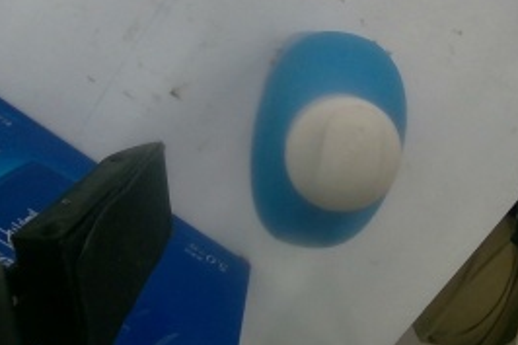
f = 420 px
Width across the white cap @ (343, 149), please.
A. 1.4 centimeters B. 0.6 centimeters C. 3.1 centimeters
C. 3.1 centimeters
